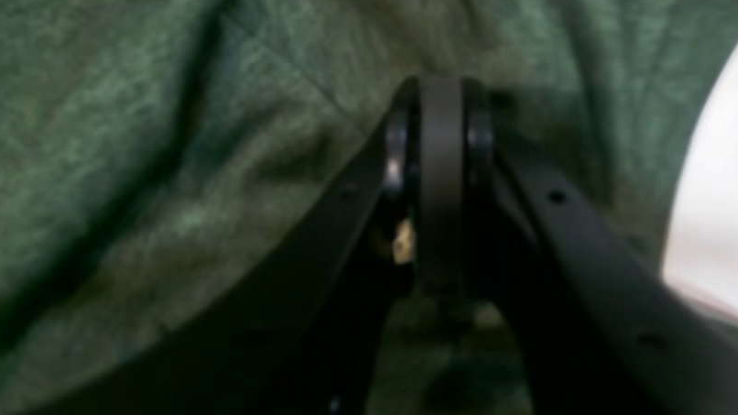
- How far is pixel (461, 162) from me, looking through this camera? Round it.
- 0.09m.
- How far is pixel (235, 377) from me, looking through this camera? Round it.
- 0.06m.
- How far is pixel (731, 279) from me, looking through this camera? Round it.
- 0.14m.
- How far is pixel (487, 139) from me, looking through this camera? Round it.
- 0.09m.
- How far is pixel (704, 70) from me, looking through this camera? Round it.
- 0.12m.
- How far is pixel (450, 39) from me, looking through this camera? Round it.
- 0.12m.
